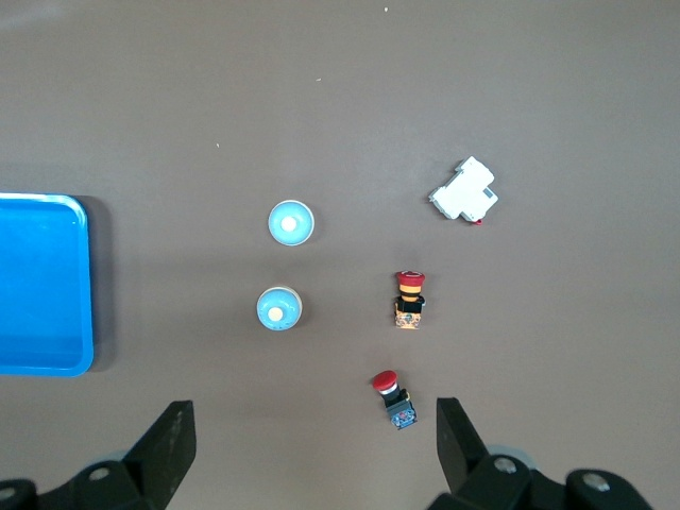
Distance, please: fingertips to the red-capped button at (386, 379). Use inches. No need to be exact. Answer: 18 inches
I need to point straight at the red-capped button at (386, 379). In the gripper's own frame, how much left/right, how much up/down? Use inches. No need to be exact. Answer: right by 3 inches / down by 7 inches
